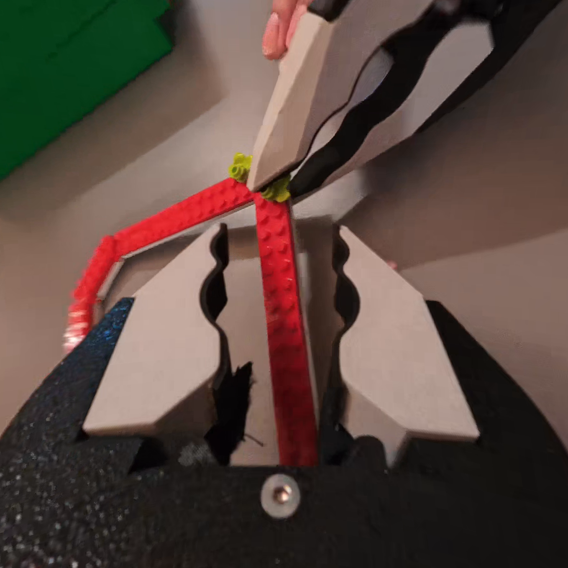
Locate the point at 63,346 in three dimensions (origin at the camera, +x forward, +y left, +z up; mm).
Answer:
(230, 150, -41)

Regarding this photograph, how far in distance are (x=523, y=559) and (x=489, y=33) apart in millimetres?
155

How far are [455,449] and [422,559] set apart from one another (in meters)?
0.021

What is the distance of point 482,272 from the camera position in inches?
5.49

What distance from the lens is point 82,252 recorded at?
0.245 metres

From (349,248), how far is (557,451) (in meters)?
0.072

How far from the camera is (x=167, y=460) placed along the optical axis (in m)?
0.068

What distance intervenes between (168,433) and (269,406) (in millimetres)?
103

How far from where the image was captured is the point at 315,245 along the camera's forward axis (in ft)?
0.564

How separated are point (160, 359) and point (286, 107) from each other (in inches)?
3.60

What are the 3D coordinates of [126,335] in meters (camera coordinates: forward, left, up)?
(0.081, 0.038, -0.012)

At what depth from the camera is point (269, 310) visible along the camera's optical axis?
0.136m

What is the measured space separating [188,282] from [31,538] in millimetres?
62

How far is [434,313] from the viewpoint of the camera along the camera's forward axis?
91mm

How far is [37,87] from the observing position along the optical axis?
24.5 centimetres

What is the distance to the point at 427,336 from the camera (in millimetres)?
84

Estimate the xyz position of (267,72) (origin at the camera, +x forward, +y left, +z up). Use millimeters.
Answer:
(211, 11, 140)

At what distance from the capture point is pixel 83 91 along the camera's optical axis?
0.261 m
